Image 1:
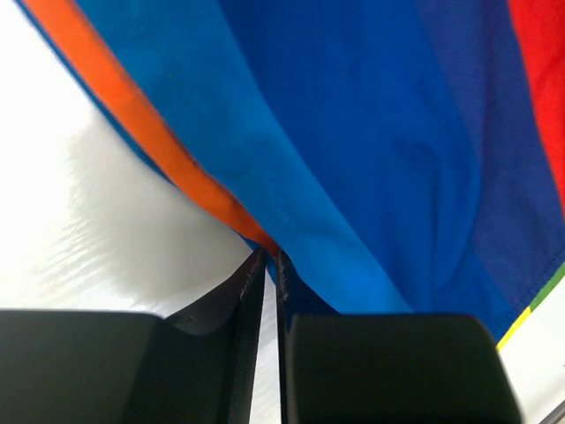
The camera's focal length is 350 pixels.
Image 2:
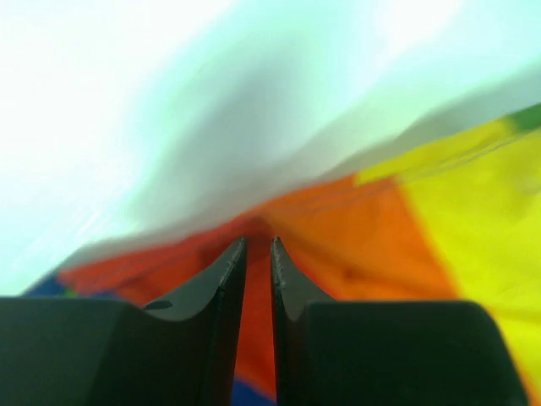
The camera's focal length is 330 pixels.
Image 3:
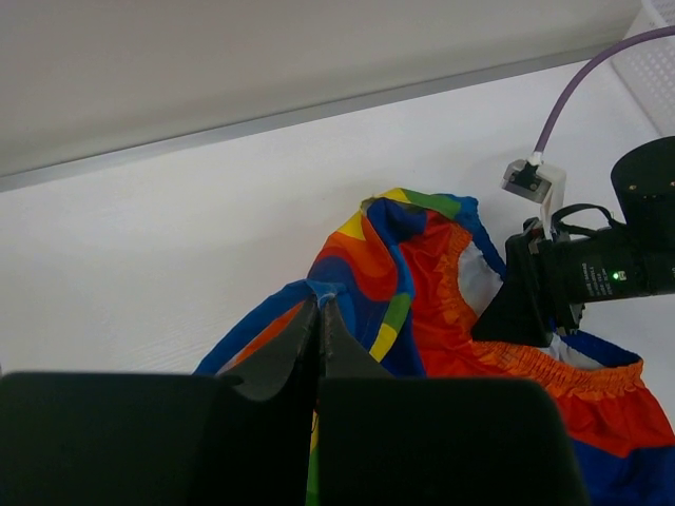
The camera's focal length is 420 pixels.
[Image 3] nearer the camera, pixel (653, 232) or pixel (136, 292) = pixel (653, 232)
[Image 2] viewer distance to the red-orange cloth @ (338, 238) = 17.2 cm
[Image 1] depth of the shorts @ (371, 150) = 14.6 cm
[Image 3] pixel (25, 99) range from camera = 36.1 cm
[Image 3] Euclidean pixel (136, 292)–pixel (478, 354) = 35.4 cm
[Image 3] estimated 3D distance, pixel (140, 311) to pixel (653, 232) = 43.9 cm
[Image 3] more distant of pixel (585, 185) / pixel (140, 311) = pixel (585, 185)
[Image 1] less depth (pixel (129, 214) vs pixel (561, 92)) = pixel (129, 214)
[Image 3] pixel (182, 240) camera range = 43.9 cm
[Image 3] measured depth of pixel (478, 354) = 42.9 cm
